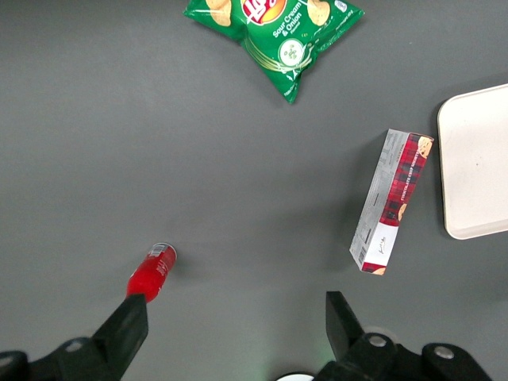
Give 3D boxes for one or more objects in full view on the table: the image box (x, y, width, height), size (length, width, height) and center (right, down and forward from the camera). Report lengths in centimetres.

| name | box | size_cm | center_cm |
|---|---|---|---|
| cookie box | [350, 129, 83, 146] | [22.9, 4.2, 9.1] | [21.8, 1.6, 51.7] |

